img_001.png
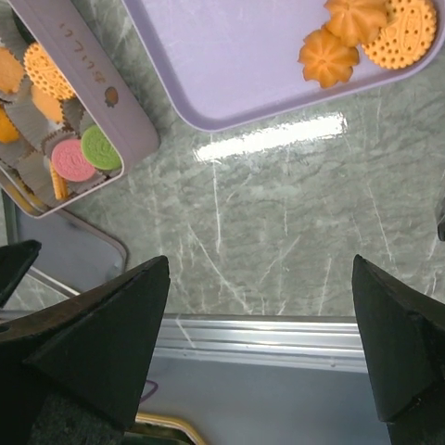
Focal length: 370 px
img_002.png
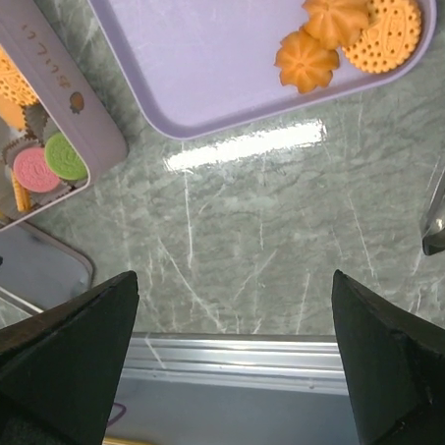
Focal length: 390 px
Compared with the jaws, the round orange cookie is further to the right in the image.
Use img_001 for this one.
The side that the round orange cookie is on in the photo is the right.
